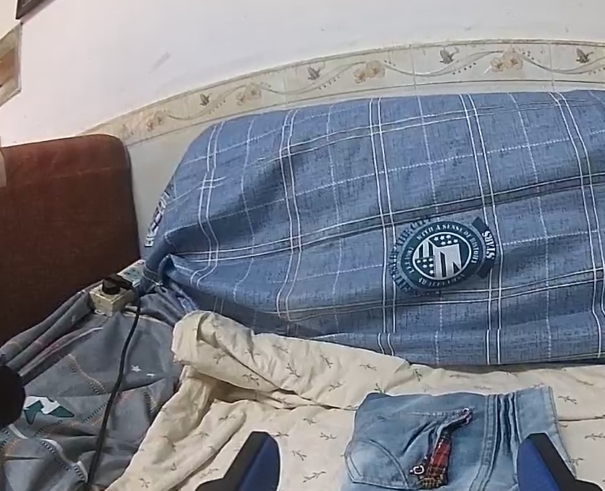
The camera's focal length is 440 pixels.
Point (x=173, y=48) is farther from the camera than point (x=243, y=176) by 13.1 inches.
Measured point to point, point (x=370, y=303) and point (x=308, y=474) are 10.6 inches apart.
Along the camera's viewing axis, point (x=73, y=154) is 39.2 inches out.
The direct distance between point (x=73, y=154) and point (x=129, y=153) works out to 8.7 inches.
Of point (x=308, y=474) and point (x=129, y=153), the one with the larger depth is point (x=129, y=153).
